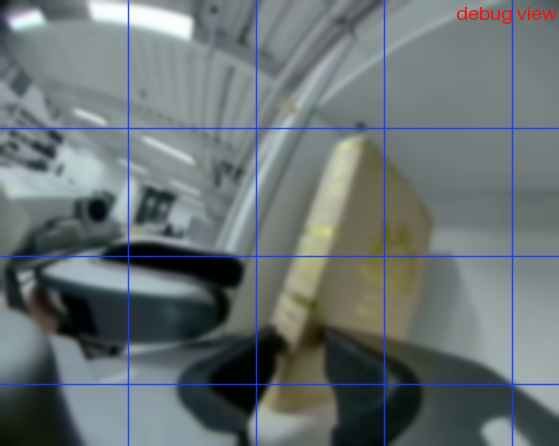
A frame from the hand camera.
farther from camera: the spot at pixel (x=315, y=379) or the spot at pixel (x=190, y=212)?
The spot at pixel (x=190, y=212) is further away.
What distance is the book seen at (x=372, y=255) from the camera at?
Roughly 12.1 cm.
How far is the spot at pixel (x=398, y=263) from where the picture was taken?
Roughly 12.7 cm from the viewpoint.
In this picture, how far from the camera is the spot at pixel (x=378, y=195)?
Depth: 12.3 cm.
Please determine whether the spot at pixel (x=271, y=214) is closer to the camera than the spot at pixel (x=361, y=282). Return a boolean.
False
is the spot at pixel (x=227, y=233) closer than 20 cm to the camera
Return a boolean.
False
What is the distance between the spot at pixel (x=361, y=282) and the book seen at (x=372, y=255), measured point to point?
2.8 cm or so.
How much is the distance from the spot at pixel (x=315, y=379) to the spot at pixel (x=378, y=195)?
~15.7 cm
